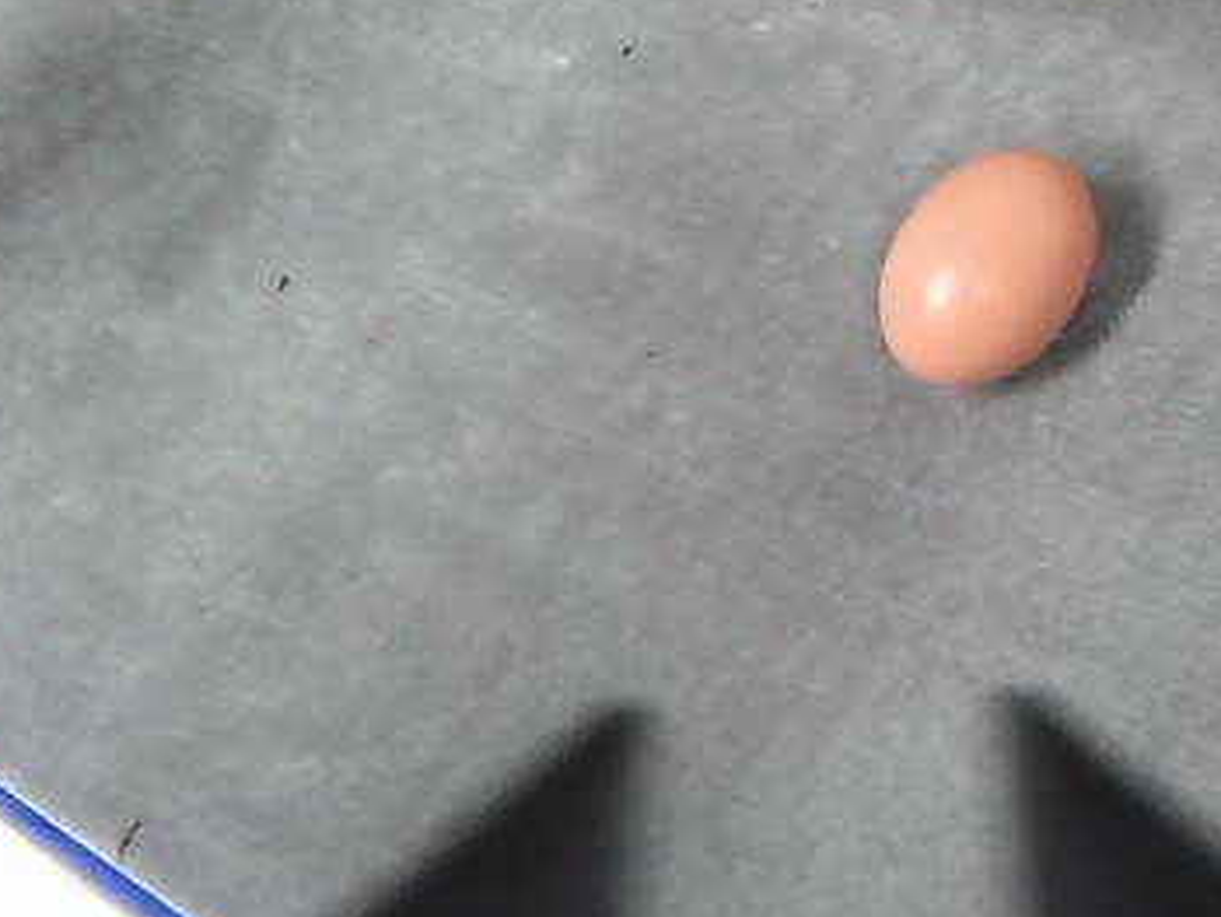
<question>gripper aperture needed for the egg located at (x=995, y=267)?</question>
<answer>42 mm</answer>
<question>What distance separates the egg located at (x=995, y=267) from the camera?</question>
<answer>339 mm</answer>
